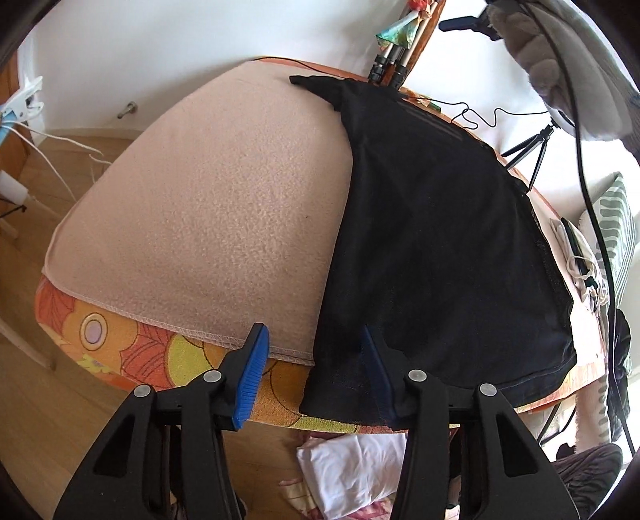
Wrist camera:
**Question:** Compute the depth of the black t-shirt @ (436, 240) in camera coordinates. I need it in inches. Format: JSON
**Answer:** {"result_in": 7.2}

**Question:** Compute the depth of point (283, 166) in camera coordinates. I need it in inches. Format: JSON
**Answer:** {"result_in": 7.5}

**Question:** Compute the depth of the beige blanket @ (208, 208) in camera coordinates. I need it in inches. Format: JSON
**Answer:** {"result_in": 6.0}

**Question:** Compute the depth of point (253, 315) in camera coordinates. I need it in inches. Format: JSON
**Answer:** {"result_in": 4.9}

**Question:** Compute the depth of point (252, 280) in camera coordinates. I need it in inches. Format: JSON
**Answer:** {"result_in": 5.3}

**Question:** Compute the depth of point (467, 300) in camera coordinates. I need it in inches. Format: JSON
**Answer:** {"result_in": 6.4}

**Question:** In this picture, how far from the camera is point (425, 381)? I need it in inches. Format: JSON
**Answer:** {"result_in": 2.7}

